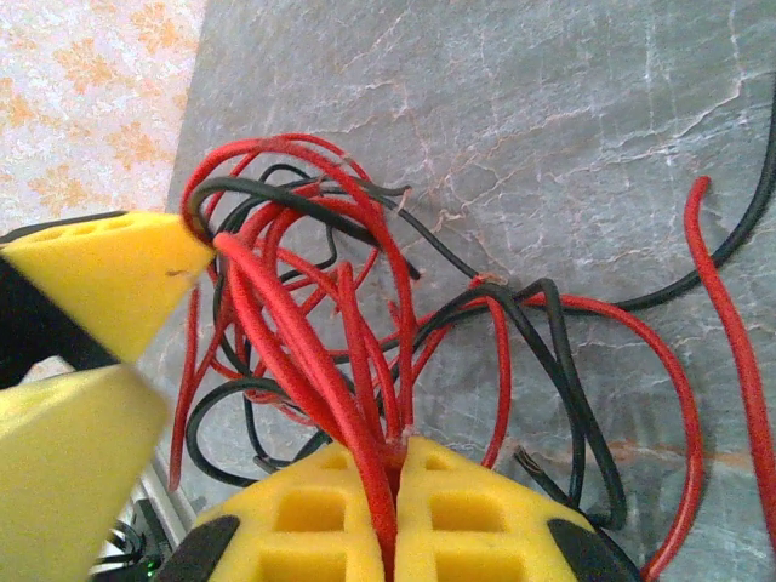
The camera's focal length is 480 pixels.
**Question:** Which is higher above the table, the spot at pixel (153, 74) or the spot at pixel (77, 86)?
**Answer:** spot at pixel (77, 86)

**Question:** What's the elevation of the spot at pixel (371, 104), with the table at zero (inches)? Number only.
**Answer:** 0.0

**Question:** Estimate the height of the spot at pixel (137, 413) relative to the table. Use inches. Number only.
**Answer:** 4.6

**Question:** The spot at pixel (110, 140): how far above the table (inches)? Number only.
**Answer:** 2.1

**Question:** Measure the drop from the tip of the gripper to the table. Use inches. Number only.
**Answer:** 3.0

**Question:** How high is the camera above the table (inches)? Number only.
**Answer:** 5.5

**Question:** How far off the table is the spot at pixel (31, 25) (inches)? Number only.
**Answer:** 5.6

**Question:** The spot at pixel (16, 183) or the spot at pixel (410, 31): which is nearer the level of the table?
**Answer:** spot at pixel (410, 31)

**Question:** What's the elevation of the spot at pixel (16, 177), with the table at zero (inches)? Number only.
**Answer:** 5.2

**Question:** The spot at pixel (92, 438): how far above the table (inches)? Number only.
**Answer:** 4.9

